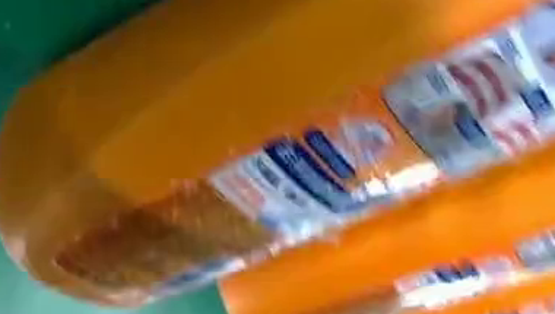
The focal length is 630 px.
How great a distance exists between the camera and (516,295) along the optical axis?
0.305 m

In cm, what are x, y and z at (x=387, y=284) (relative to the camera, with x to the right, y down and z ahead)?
(4.3, 5.1, 25.0)

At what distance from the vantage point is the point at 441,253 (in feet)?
0.775

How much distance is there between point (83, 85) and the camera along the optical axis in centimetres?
17.3

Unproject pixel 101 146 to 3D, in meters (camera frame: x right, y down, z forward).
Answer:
(-0.047, -0.003, 0.165)

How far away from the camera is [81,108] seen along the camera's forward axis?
0.559ft

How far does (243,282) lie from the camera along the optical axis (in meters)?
0.268

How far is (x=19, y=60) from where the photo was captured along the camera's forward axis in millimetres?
206

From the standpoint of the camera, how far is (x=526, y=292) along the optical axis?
11.83 inches

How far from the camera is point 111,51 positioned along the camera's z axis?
0.563 feet

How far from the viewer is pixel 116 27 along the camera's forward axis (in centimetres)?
19.8

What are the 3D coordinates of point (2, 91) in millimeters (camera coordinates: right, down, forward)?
(-98, -23, 221)
